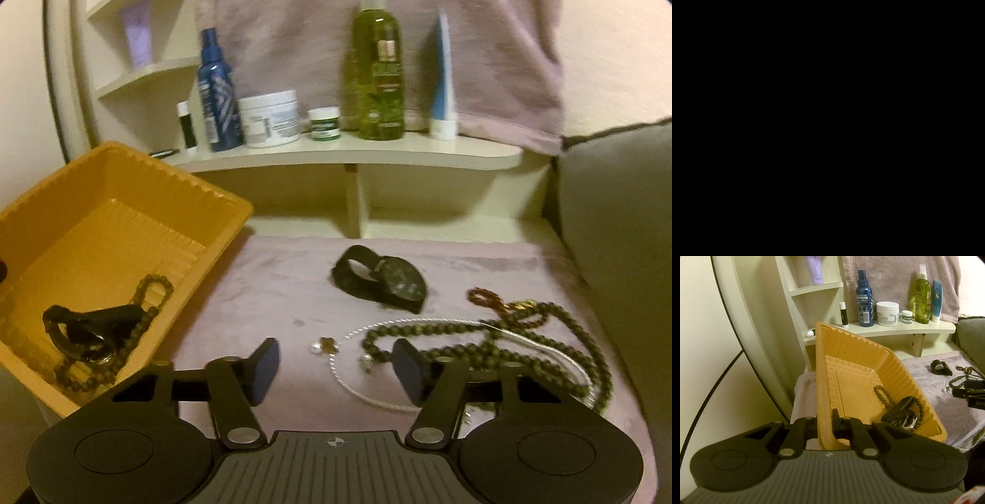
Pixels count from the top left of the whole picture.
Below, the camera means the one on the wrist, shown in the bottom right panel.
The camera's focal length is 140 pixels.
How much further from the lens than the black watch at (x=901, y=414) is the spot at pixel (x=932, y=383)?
4.0 inches
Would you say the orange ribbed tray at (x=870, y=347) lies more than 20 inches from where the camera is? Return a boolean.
False
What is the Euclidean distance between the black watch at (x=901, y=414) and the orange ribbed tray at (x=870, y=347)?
6.7 inches
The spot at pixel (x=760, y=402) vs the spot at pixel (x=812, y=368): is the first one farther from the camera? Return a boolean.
True
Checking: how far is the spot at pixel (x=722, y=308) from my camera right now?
12.3 inches
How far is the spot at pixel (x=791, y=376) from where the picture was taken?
22.3 inches
